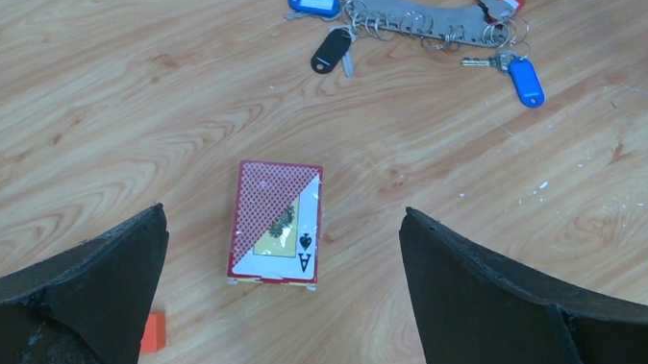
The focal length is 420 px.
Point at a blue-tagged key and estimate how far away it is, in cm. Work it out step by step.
Location: (306, 2)
Endpoints: (288, 0), (339, 8)
Size in the image = √((339 - 288)² + (8 - 0)²) = 52 px
True size ≈ 4.8 cm
Distance from the camera = focal length × true size / size in the image = 420 × 4.8 / 52 = 38.8 cm
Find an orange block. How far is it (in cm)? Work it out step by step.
Location: (153, 341)
Endpoints: (153, 312), (153, 351)
Size in the image = 351 - 312 = 39 px
True size ≈ 2.7 cm
Distance from the camera = focal length × true size / size in the image = 420 × 2.7 / 39 = 29.1 cm
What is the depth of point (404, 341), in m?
0.307
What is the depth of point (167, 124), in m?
0.356
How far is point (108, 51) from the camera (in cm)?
37.5
